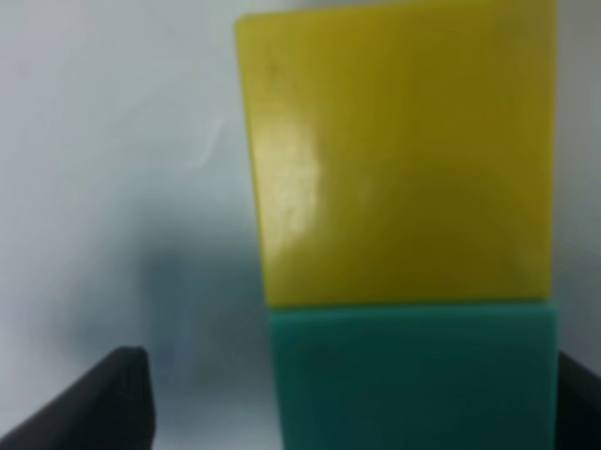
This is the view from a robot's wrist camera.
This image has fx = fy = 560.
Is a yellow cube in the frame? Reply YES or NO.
YES

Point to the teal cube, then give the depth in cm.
x=413, y=380, 8.9cm

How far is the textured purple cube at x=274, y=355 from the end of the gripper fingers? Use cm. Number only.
not in view

